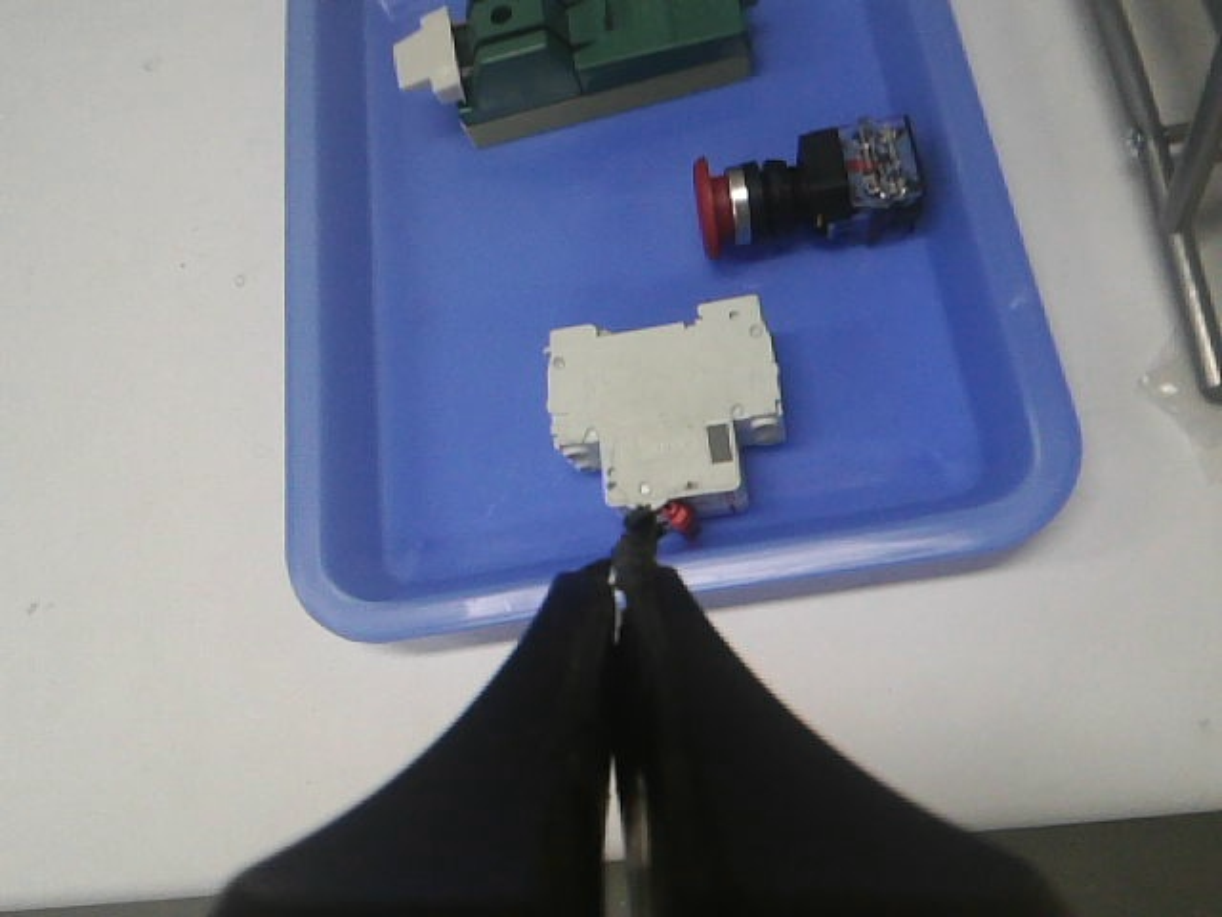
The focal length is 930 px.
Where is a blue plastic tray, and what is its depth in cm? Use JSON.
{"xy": [440, 253], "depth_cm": 38.5}
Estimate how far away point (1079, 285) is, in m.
0.328
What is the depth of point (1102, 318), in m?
0.323
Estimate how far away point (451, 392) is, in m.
0.363
